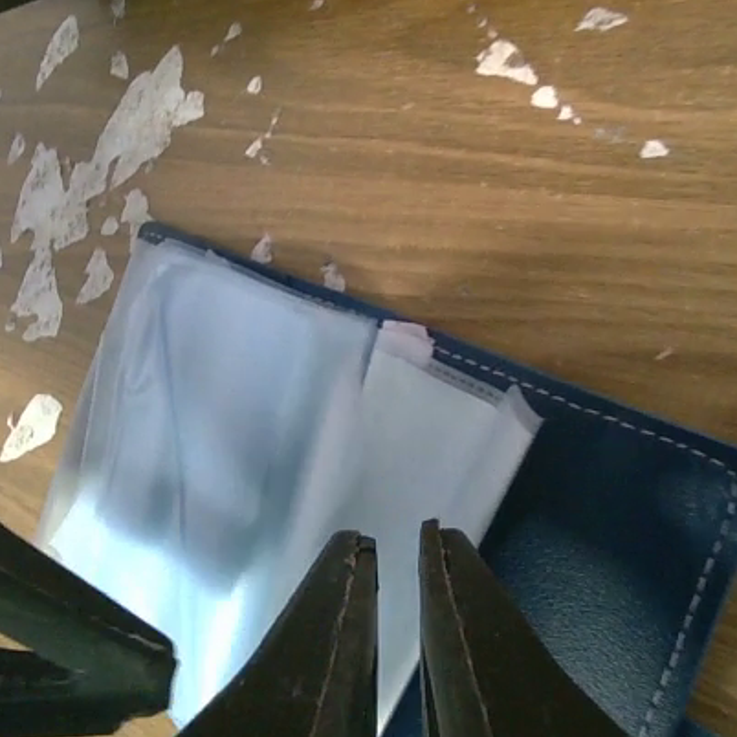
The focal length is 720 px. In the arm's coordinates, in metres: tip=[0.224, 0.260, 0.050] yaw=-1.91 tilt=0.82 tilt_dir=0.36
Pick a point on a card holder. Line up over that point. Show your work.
Card holder: pixel (613, 580)
Where the gripper would land: (516, 535)
Gap right in the picture ≈ 0.017 m
Gap up in the picture ≈ -0.006 m
Picture right, in the arm's axes = (cos(yaw), sin(yaw)) = (cos(-1.91), sin(-1.91)) = (-0.333, -0.943)
Picture up, in the arm's axes = (-sin(yaw), cos(yaw)) = (0.943, -0.333)
Move = gap right × picture right + gap up × picture up = 0.017 × (-0.333, -0.943) + (-0.006) × (0.943, -0.333) = (-0.011, -0.014) m
Goal = tip + move = (0.224, 0.260) + (-0.011, -0.014) = (0.213, 0.246) m
Length of the move = √((-0.011)² + (-0.014)²) = 0.018 m
Lined up before the move (within 0.02 m)? 0.018 < 0.02, so yes
